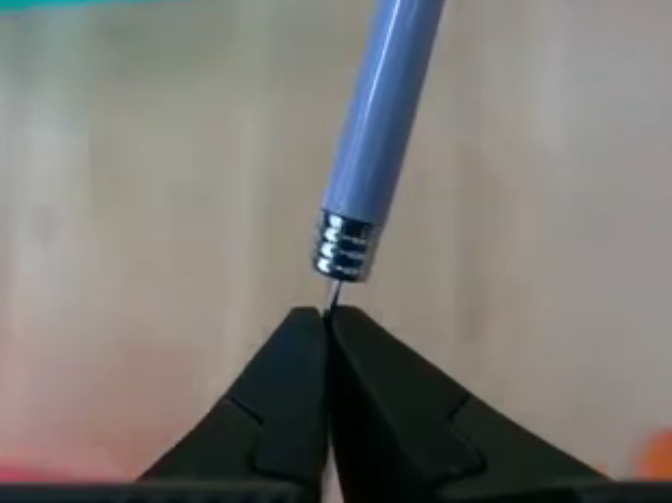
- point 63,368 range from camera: 22.2 centimeters
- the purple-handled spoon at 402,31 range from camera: 9.6 centimeters
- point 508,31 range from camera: 21.4 centimeters
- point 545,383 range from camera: 19.9 centimeters
